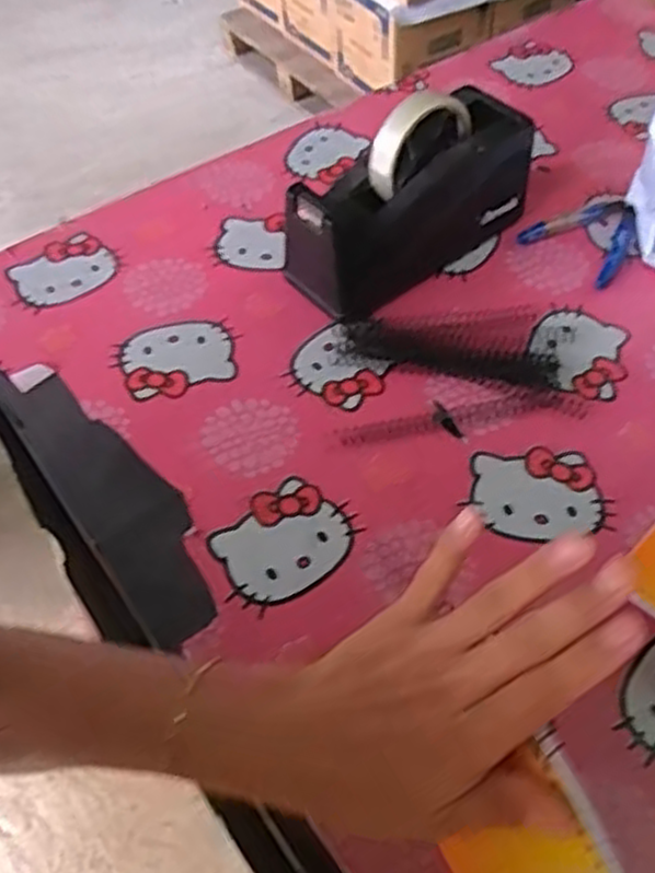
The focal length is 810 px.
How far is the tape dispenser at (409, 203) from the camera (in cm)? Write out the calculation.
Endpoints: (294, 287), (524, 114)
Real size ≈ 21.7 cm
Size in the image = √((524 - 294)² + (287 - 114)²) = 288 px
Distance = focal length × real size / size in the image = 810 × 21.7 / 288 = 61.0 cm
